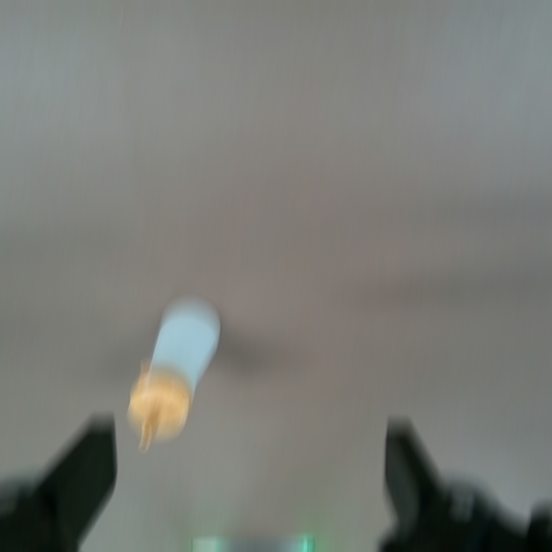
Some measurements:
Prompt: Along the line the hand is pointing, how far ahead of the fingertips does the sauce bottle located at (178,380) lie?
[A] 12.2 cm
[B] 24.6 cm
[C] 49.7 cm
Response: B

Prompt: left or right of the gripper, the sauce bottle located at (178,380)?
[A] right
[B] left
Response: B

